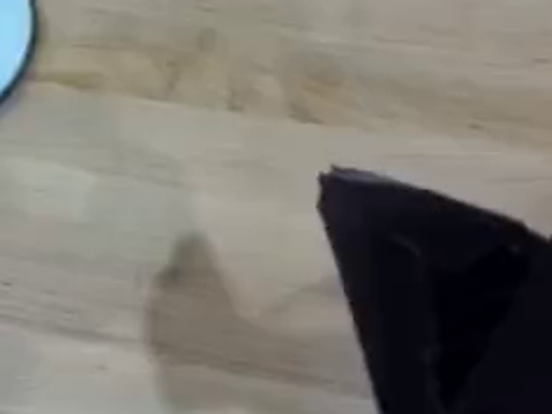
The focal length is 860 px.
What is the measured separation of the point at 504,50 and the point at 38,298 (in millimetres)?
283

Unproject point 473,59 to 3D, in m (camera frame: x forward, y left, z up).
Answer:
(0.478, -0.103, 0.080)

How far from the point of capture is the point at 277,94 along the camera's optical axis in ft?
1.555

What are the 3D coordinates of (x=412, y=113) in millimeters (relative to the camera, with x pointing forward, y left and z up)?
(474, -71, 51)

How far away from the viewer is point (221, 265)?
0.462 meters

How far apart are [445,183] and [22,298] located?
23.3 cm

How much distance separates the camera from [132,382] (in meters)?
0.453

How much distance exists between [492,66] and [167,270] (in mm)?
204

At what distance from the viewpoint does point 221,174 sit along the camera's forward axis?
18.41 inches

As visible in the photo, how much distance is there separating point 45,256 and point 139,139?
0.271 ft

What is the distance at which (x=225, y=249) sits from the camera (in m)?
0.463

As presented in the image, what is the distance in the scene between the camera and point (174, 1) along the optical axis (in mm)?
480

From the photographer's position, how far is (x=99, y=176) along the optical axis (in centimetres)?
46.6

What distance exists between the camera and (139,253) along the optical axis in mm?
462

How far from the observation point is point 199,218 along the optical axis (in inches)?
18.29

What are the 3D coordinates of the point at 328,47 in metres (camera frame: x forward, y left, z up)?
(0.478, -0.028, 0.088)

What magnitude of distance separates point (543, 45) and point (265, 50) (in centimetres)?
14.5

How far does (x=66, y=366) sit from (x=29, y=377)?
0.021 meters
